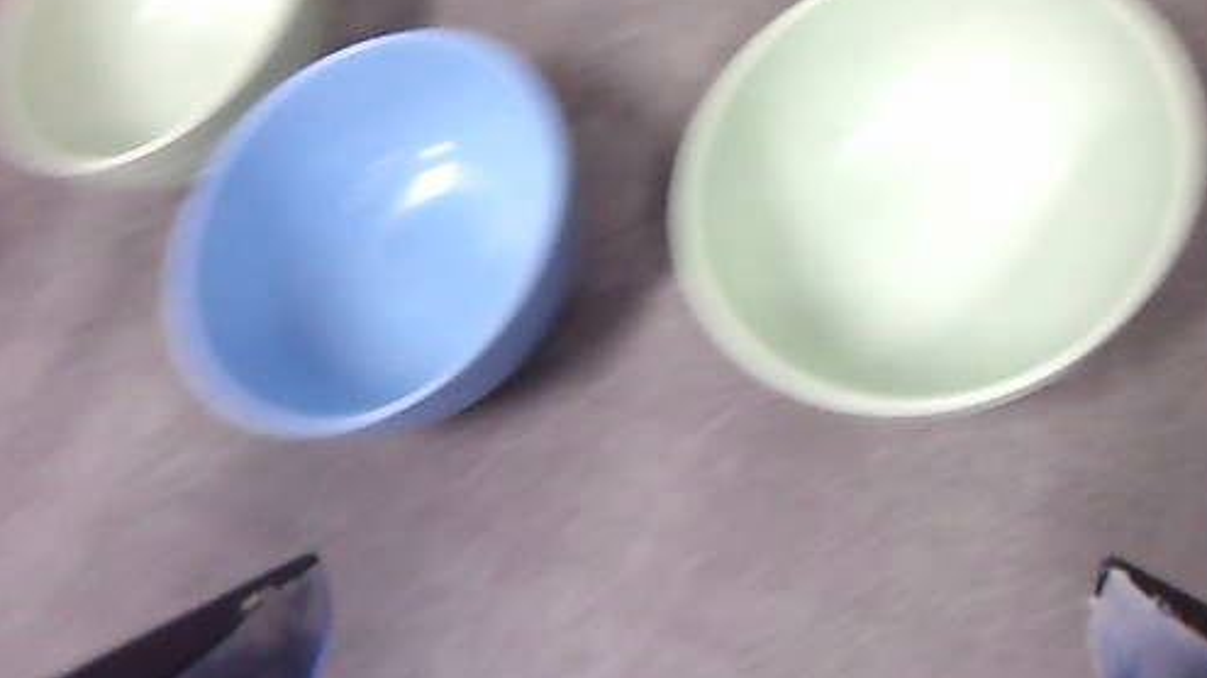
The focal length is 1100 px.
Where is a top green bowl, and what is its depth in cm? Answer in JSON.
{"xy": [944, 174], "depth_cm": 34.7}
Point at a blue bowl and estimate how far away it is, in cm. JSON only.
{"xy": [369, 252], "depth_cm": 40.4}
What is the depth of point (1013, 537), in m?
0.310
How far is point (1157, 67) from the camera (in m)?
0.289
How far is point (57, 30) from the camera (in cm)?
44.5
